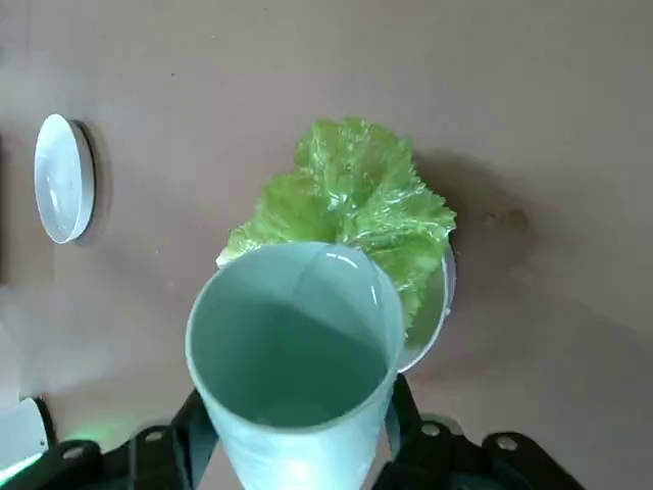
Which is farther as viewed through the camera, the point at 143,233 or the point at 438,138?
the point at 143,233

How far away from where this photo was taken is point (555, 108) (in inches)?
8.06

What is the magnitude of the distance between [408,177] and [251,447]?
13.8 centimetres

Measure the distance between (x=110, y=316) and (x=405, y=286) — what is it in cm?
48.1

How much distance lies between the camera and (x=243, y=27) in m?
0.340

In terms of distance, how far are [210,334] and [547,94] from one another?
8.02 inches

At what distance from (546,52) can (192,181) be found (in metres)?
0.321

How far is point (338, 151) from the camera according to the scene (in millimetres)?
216

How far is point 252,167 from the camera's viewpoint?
345 millimetres

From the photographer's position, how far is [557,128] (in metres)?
0.205

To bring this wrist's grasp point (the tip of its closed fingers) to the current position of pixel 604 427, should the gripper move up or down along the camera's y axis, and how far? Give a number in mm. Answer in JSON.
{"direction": "down", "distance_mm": 39}

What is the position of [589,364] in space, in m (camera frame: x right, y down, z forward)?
(0.136, 0.062, 0.204)

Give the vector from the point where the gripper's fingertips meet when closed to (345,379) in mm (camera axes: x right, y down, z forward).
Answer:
(16, -1, 4)

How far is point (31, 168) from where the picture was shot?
2.259ft

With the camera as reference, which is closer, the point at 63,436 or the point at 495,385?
the point at 495,385

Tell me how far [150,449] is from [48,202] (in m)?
0.658

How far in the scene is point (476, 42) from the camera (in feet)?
0.740

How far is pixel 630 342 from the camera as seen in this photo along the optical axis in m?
0.193

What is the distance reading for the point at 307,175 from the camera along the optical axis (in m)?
0.231

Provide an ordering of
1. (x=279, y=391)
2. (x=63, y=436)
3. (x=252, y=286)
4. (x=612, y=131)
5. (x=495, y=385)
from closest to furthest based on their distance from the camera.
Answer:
1. (x=252, y=286)
2. (x=279, y=391)
3. (x=612, y=131)
4. (x=495, y=385)
5. (x=63, y=436)

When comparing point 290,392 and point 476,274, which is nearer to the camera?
point 290,392

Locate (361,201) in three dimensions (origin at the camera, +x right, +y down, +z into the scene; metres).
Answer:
(0.018, -0.024, 0.213)

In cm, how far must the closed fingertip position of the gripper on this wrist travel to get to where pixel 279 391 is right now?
1.9

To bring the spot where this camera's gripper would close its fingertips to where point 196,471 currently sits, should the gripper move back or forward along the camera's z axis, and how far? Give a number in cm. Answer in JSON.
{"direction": "back", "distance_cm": 3.9}

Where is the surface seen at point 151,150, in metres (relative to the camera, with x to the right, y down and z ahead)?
(-0.199, -0.108, 0.443)

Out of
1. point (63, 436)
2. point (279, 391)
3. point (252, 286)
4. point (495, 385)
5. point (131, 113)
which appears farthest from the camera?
point (63, 436)

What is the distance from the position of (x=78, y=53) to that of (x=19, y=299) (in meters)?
0.521
